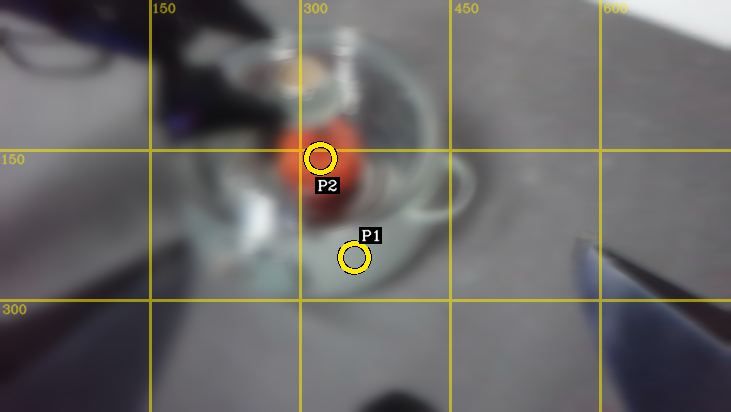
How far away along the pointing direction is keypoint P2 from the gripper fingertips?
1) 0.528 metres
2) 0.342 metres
2) 0.342 metres
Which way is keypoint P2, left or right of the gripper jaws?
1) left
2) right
1) left
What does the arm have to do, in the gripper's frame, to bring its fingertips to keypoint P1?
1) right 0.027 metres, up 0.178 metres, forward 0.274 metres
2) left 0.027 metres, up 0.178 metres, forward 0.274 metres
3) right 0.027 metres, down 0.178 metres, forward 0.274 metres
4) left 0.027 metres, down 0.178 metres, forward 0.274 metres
4) left 0.027 metres, down 0.178 metres, forward 0.274 metres
